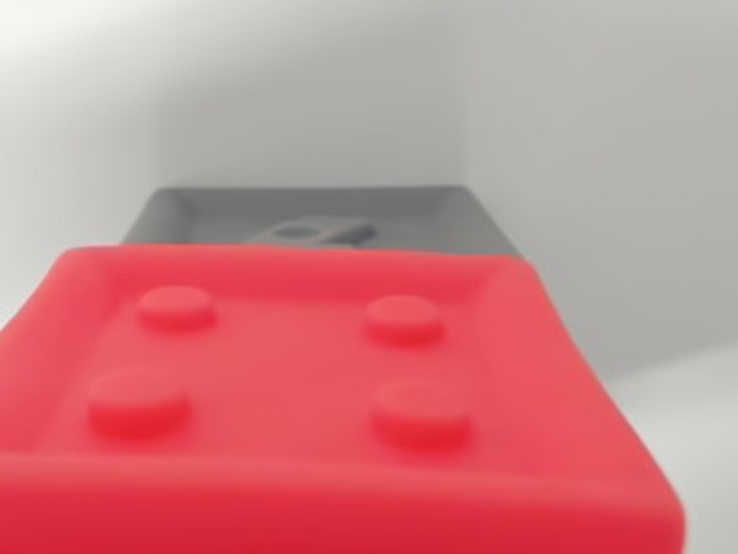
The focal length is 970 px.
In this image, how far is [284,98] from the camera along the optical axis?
0.163 m

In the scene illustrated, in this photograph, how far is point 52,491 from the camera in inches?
2.57

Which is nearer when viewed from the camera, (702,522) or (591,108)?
(591,108)

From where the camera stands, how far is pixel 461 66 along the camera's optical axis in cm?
16.3

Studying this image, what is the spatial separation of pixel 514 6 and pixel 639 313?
0.194ft

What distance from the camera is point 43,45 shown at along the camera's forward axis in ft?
0.519

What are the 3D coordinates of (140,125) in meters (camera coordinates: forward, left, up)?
(0.163, 0.039, 0.026)

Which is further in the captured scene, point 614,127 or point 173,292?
point 614,127

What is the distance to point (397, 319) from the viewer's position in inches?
3.55

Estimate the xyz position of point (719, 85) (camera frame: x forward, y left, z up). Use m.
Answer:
(0.167, -0.058, 0.032)

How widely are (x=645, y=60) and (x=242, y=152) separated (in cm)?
6.9

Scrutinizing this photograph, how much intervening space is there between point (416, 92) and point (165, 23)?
0.043 m

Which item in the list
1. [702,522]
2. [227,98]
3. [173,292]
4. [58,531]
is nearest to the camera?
[58,531]

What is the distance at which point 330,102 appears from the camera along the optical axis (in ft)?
0.538

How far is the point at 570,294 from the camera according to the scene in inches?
6.94

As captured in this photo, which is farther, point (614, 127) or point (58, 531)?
point (614, 127)

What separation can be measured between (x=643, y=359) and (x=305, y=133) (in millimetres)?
74

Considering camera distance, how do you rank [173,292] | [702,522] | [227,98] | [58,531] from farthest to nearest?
[702,522]
[227,98]
[173,292]
[58,531]

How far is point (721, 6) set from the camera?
16.3 centimetres

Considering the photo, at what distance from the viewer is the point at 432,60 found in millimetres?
163

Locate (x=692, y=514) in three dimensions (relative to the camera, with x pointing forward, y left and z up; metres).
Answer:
(0.191, -0.062, -0.046)

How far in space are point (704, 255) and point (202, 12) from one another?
9.7cm

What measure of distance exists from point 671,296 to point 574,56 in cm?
4.7
